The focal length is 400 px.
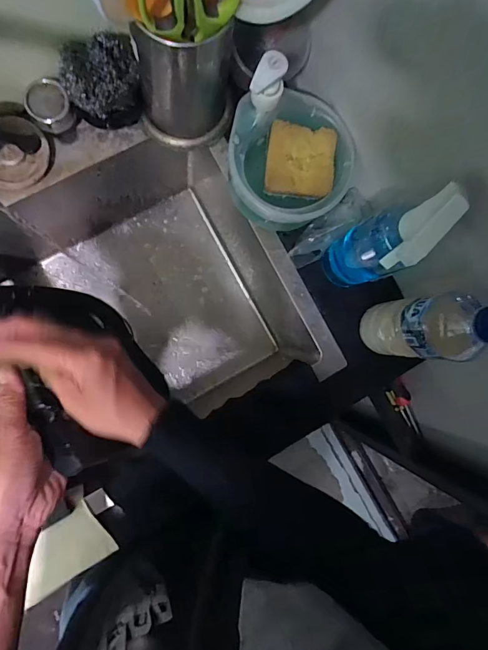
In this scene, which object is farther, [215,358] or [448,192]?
[215,358]

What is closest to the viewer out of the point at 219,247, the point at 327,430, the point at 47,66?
the point at 47,66

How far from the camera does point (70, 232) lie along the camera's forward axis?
0.672 m

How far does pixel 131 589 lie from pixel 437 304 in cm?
39.8

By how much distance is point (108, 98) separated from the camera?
0.411 meters

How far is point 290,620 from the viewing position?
0.827 feet

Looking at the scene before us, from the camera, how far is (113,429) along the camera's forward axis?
35.9 cm

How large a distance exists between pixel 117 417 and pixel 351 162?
36.6 cm

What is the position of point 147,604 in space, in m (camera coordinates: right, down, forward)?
(-0.087, 0.252, 0.361)

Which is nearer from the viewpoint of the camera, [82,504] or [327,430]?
[82,504]

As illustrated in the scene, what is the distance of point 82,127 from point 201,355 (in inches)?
15.07

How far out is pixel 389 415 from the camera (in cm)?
74.9

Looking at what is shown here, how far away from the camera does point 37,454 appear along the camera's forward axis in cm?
34.5

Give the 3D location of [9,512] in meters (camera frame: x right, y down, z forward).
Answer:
(-0.187, 0.150, 0.321)

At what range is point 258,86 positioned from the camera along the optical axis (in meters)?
0.367

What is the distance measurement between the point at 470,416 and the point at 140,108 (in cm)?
60.7

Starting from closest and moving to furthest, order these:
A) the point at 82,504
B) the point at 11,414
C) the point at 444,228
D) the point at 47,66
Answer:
the point at 444,228, the point at 11,414, the point at 47,66, the point at 82,504

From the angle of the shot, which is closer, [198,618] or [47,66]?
[198,618]

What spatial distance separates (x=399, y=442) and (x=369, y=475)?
2.796 feet

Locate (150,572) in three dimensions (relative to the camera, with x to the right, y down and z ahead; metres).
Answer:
(-0.097, 0.259, 0.419)

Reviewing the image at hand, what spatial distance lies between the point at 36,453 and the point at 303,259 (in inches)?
14.13

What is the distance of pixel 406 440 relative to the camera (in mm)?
735

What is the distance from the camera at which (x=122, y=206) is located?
2.090 ft
